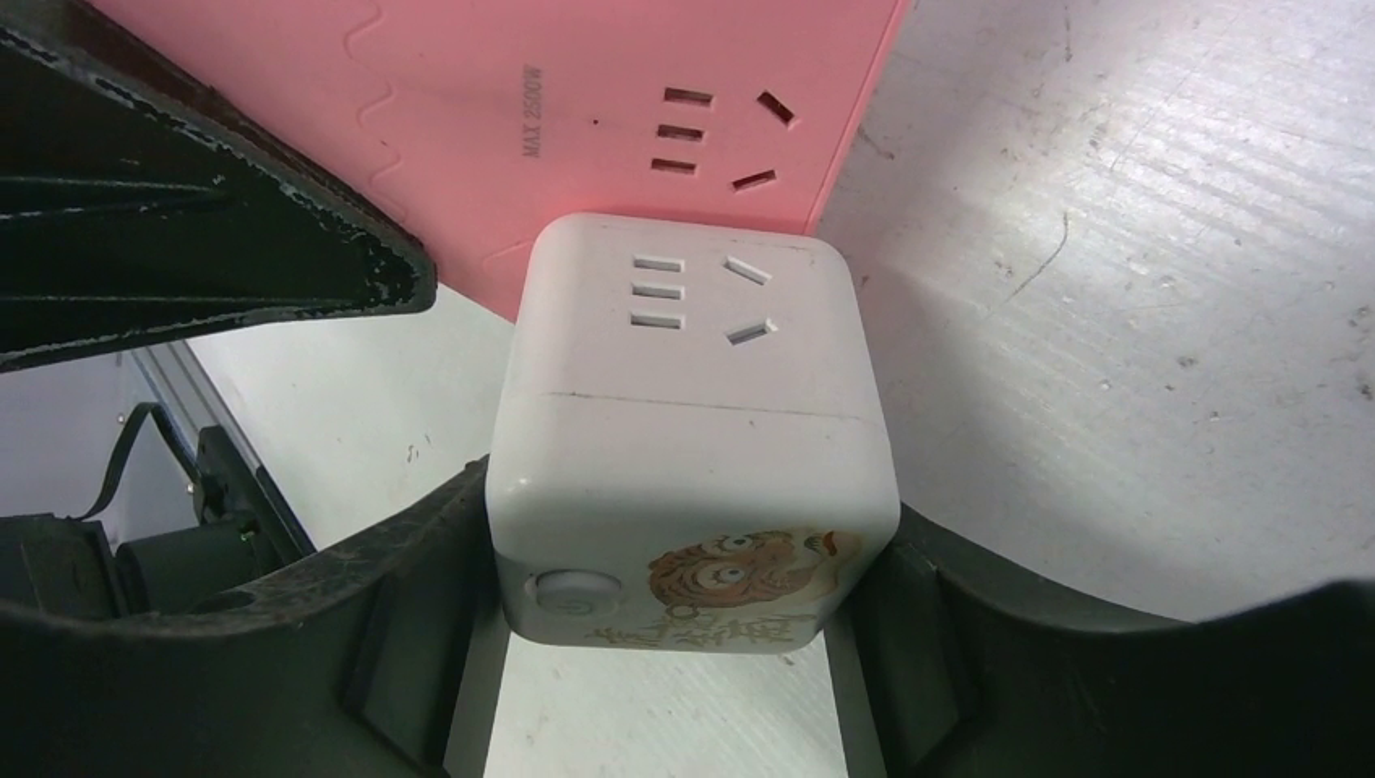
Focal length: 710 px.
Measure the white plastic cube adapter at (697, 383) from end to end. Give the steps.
Actual size ≈ 7.1 cm
Edges: (685, 648), (705, 227)
Size in pixels = sqrt((705 - 685)^2 + (648 - 227)^2) = 421 px
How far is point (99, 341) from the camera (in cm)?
11.3
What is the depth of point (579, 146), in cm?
11.2
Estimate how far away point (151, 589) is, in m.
0.347
